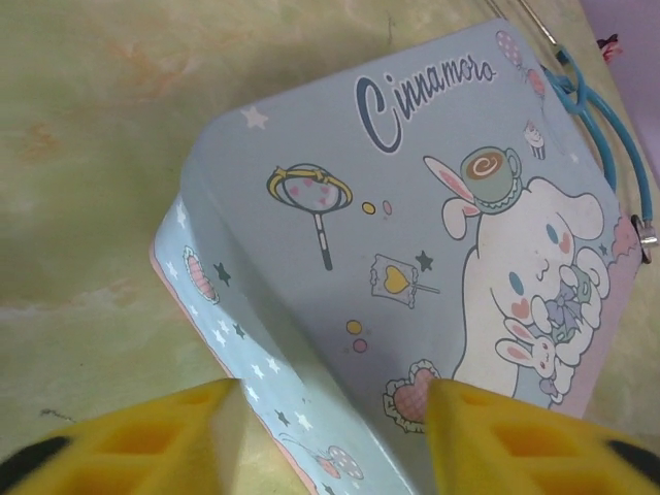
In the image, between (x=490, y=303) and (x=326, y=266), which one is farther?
(x=490, y=303)

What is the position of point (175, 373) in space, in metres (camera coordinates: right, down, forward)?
(-0.052, 0.043, 0.137)

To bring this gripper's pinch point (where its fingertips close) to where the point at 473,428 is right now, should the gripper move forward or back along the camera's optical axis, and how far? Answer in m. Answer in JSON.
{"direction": "back", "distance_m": 0.028}

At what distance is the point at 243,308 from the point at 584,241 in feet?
0.454

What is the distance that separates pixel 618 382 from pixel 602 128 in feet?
0.836

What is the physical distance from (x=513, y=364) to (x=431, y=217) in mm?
50

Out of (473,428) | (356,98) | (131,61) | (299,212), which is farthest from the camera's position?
(131,61)

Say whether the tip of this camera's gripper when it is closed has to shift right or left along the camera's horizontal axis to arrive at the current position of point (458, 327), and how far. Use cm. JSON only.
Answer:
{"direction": "right", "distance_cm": 3.4}

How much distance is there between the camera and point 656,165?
1.636 ft

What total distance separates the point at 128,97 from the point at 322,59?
0.107 metres

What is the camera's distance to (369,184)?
0.106 m

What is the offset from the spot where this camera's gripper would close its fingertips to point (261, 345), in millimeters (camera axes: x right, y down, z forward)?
(-19, -4, 11)

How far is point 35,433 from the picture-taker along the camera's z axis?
114mm

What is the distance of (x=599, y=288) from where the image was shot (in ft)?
0.513

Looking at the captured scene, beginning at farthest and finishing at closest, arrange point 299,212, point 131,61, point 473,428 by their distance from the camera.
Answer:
1. point 131,61
2. point 299,212
3. point 473,428

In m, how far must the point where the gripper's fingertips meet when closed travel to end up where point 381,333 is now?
0.014

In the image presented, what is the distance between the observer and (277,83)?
0.649 ft

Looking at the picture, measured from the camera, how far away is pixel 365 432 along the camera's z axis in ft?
0.294

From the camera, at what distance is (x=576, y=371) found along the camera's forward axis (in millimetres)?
136

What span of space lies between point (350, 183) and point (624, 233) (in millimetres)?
152

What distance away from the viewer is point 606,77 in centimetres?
46.0

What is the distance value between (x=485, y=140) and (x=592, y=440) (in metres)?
0.105

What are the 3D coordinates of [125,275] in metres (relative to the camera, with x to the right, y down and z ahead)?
(-0.070, 0.010, 0.137)

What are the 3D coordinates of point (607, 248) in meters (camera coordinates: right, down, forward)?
(0.118, 0.000, 0.170)

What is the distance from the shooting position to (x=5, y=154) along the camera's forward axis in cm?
12.9

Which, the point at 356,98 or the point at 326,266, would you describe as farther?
the point at 356,98
